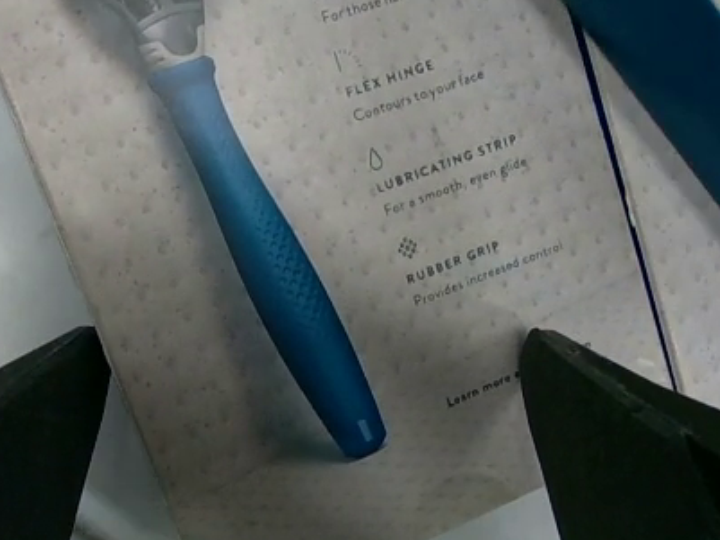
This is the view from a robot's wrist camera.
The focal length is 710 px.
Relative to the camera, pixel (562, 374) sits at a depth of 12.6 centimeters.
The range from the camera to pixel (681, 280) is 15.7 centimeters.
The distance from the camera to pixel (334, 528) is 14.0 centimeters.
